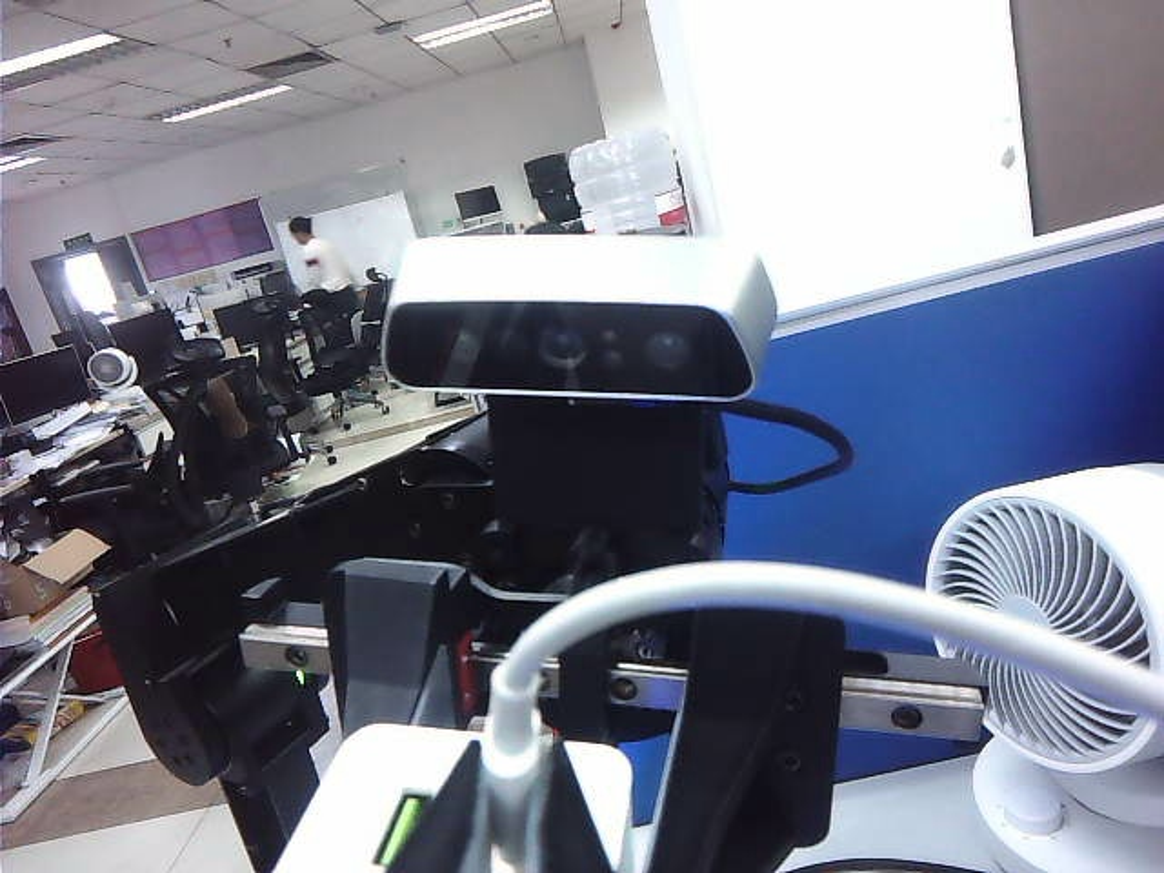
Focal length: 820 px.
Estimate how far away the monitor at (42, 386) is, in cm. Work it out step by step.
Physical size ≈ 26.9 cm
Edge pixels: (33, 356), (50, 412)
Apparent size = √((50 - 33)² + (412 - 356)²) = 59 px
Depth = focal length × physical size / apparent size = 820 × 26.9 / 59 = 373.9 cm
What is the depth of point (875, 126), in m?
1.911
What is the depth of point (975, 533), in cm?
60.3
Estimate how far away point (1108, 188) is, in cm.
183.7
